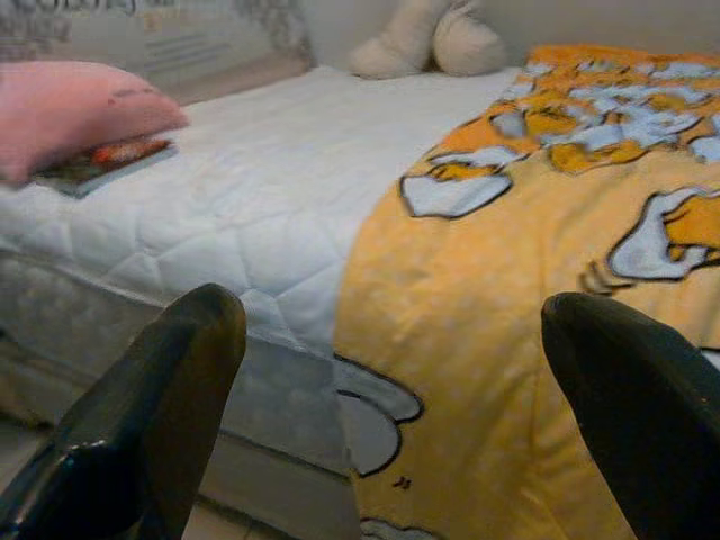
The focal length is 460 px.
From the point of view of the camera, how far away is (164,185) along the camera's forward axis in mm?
688

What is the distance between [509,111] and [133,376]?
0.811 meters

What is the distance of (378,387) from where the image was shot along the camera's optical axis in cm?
42.5

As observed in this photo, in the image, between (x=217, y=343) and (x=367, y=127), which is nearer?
(x=217, y=343)

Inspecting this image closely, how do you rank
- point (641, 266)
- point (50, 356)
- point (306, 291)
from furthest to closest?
point (50, 356), point (306, 291), point (641, 266)

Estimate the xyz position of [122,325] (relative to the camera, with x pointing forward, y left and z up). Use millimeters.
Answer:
(625, 327, -79)

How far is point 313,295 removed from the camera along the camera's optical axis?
1.550 ft

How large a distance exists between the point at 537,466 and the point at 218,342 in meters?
0.362

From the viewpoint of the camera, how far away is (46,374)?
0.856 metres

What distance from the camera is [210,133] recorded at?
0.921 metres

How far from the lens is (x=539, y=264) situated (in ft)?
1.271

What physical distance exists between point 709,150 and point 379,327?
19.31 inches

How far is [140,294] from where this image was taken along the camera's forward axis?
56.6 cm

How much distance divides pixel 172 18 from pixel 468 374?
4.004ft

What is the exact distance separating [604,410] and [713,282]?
322 mm

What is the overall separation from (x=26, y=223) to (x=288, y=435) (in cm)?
51.0

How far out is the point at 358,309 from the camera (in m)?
0.443

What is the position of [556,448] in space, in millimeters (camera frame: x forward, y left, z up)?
(354, -153, -140)

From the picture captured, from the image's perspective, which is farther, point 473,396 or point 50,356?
point 50,356

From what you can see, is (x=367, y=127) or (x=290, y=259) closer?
(x=290, y=259)

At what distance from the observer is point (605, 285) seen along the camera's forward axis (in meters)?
0.355

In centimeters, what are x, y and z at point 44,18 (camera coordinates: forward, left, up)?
(93.3, 64.6, 51.2)

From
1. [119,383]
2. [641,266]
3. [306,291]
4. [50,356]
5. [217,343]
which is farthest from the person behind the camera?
[50,356]
